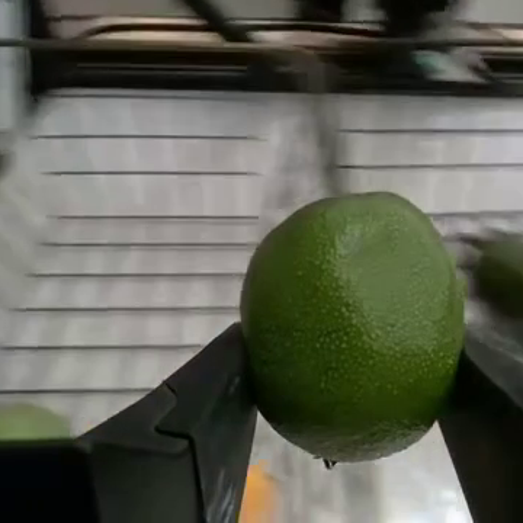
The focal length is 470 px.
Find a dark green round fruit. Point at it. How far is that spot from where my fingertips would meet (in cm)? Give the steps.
Where the fingertips would meet: at (344, 344), depth ≈ 10.9 cm
Dark green round fruit: at (353, 323), depth ≈ 7.8 cm
Forward = object depth - fingertip depth = 7.8 - 10.9 = -3.1 cm
Right of the fingertips ≈ -0.1 cm
Down from the fingertips ≈ -0.9 cm
Total distance = √(forward² + right² + down²) = √((-3.1)² + (-0.1)² + (-0.9)²) = 3.2 cm
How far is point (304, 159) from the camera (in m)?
0.41
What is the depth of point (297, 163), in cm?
40.7
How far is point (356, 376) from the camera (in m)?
0.08
